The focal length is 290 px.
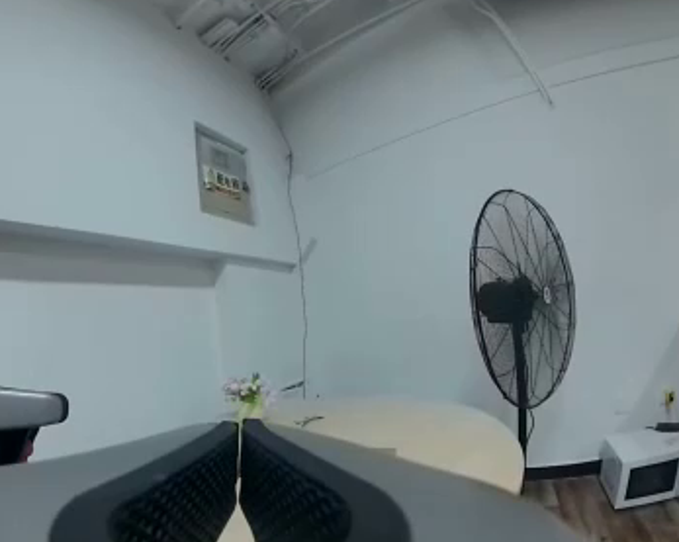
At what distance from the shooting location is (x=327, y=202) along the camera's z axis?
2218 millimetres

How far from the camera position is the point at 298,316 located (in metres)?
2.11

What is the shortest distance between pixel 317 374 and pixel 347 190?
1361 mm

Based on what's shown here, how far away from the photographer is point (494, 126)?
1.78m

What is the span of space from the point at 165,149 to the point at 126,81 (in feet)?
1.38

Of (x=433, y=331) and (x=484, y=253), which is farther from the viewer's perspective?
(x=433, y=331)

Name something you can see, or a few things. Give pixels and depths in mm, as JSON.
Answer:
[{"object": "standing fan", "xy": [511, 298], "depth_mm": 1143}]

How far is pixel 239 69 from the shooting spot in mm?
2083

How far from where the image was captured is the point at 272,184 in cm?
208.9

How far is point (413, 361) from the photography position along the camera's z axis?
6.264 feet

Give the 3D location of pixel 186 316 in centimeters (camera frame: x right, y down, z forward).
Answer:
(-74.8, 22.8, 132.1)

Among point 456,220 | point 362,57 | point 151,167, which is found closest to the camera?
point 151,167

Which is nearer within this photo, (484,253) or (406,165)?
(484,253)

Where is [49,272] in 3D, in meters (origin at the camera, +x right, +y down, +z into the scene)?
(-1.034, -0.001, 0.739)

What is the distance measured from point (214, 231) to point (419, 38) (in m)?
2.06

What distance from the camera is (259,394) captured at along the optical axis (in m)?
0.99

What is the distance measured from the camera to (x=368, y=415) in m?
0.99

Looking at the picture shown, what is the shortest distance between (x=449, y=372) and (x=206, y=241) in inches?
63.39
